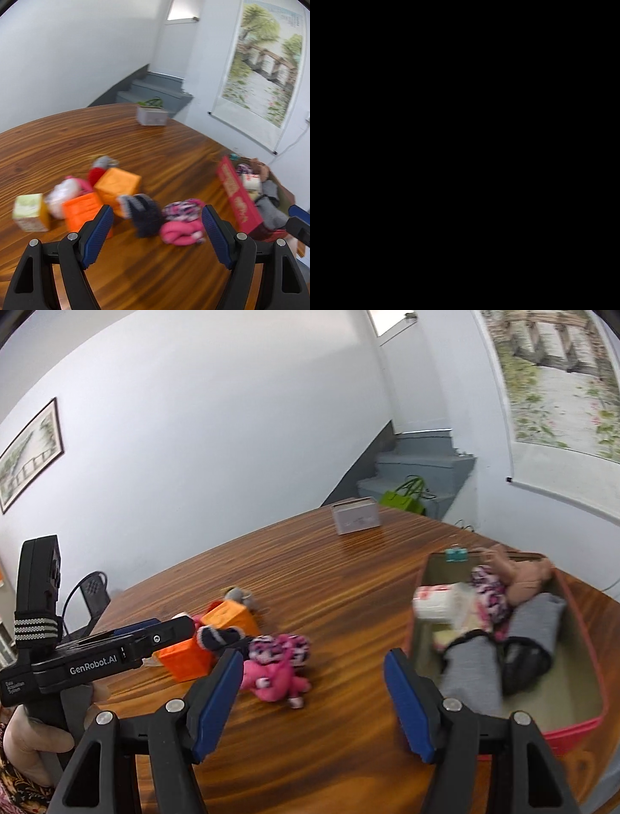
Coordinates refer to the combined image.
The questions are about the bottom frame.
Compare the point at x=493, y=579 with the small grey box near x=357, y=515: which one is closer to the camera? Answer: the point at x=493, y=579
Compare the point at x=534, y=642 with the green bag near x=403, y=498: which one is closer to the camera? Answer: the point at x=534, y=642
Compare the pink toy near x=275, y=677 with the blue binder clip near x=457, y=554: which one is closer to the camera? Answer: the pink toy
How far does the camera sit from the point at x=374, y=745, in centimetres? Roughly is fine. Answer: 18 centimetres
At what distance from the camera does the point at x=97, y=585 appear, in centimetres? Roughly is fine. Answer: 159 centimetres
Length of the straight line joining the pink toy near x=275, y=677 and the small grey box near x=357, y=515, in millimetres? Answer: 465 millimetres
